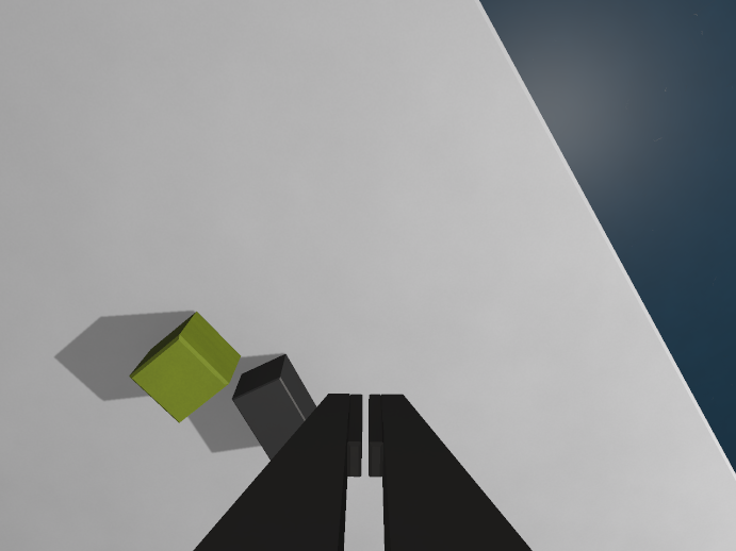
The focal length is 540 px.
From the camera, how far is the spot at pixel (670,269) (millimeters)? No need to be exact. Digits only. 968
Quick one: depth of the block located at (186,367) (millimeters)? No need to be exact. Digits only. 193
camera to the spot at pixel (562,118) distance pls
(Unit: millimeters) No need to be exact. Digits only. 883
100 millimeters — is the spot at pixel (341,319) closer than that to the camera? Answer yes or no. No
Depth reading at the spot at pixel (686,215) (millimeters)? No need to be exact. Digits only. 940
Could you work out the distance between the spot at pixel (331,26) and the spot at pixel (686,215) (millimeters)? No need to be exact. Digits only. 943
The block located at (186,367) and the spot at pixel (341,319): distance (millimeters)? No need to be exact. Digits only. 61
